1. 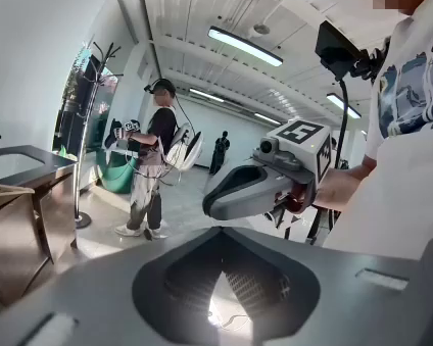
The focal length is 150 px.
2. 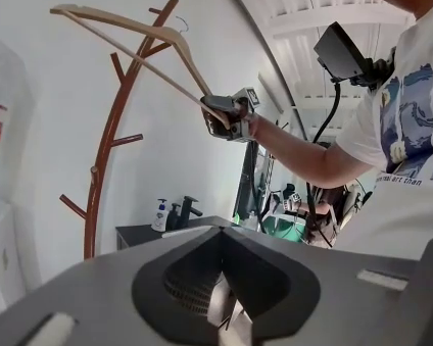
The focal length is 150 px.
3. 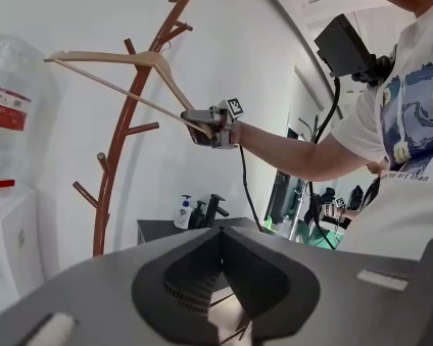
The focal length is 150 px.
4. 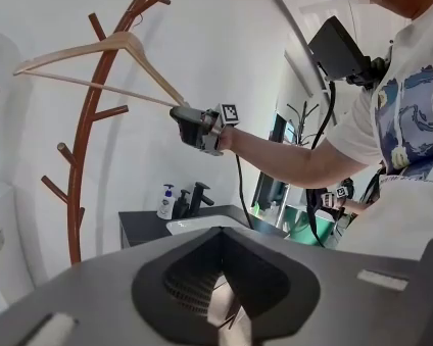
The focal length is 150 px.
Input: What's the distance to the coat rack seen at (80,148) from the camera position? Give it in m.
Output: 0.28 m
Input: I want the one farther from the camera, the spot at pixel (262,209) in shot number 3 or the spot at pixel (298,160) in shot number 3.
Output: the spot at pixel (262,209) in shot number 3
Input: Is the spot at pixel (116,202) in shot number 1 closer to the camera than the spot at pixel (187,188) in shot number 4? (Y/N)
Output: N
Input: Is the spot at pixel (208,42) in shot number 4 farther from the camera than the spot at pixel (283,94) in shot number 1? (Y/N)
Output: N
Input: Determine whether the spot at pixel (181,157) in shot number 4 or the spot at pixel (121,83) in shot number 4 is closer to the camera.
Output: the spot at pixel (121,83) in shot number 4
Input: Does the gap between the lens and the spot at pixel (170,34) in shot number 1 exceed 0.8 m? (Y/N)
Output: Y
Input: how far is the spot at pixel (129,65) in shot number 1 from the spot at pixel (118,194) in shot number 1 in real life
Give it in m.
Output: 2.20 m
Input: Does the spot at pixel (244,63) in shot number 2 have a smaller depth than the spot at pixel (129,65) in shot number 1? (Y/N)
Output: Y
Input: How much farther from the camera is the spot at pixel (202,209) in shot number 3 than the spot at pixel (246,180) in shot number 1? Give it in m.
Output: 0.66 m
